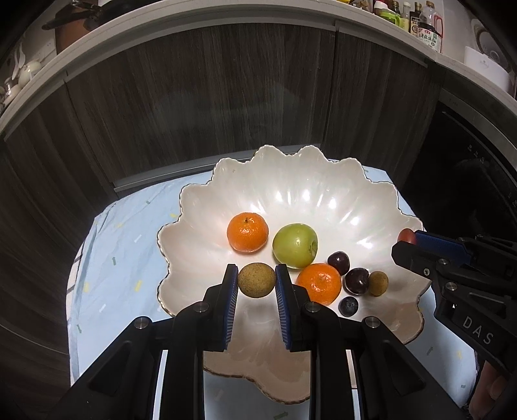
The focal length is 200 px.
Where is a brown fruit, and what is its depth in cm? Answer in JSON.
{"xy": [256, 279], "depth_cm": 10.9}
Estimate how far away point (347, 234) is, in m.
0.25
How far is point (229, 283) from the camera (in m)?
0.10
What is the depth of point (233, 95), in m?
0.36
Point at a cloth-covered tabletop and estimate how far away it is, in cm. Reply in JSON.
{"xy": [107, 258], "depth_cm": 23.1}
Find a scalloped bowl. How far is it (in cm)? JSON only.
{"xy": [323, 200], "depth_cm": 26.8}
